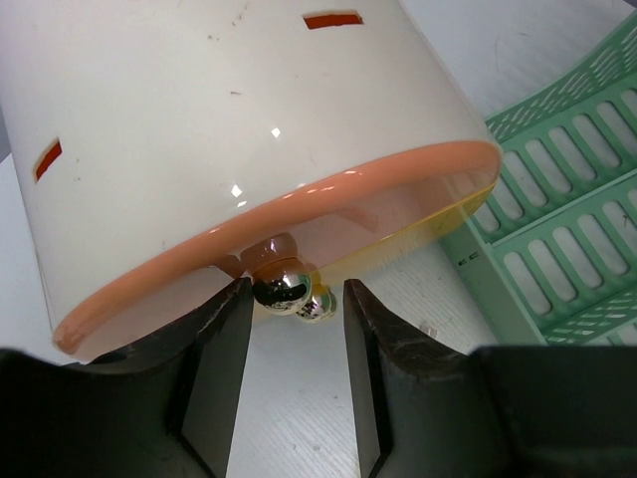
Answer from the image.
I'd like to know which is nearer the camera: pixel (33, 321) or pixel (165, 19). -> Pixel (165, 19).
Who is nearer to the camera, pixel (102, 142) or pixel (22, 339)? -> Pixel (102, 142).
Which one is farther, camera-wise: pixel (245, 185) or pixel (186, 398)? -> Pixel (245, 185).
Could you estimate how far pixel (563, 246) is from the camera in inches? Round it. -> 13 inches.
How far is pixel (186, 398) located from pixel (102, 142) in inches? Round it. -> 4 inches.
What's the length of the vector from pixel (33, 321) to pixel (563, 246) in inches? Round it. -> 20 inches.
